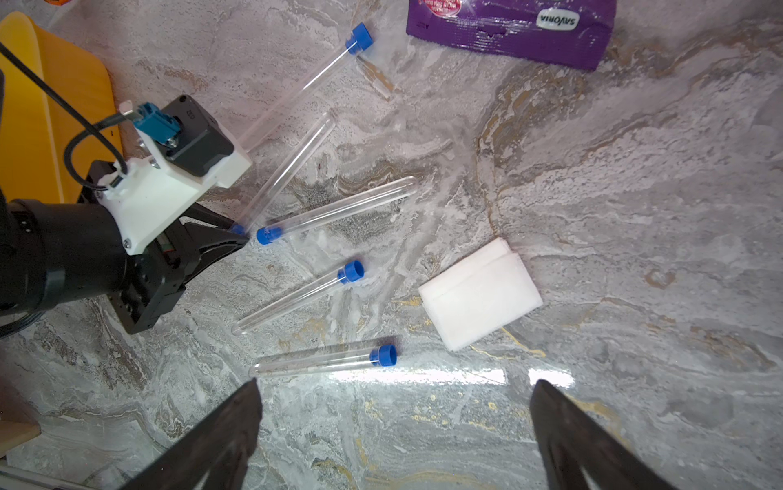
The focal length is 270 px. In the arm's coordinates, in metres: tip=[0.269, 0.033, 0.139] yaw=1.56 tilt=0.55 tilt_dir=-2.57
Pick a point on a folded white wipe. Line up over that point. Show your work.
Folded white wipe: pixel (478, 297)
Where the gripper would land: (443, 309)
Offset right in the picture: about 0.026 m
Offset up in the picture: about 0.011 m
Picture right, in the arm's axes = (cos(yaw), sin(yaw)) = (cos(1.56), sin(1.56)) = (0.011, 1.000)
Picture up, in the arm's axes = (-sin(yaw), cos(yaw)) = (-1.000, 0.011)
Move = offset right * picture right + offset up * picture up = 0.026 * (0.011, 1.000) + 0.011 * (-1.000, 0.011) = (-0.011, 0.026) m
Goal = tip + move = (0.269, 0.033) + (-0.011, 0.026) = (0.258, 0.059) m
Length of the move = sqrt((-0.011)^2 + 0.026^2) = 0.028 m
Lined up before moving (within 0.02 m)? 0.028 >= 0.02, so no
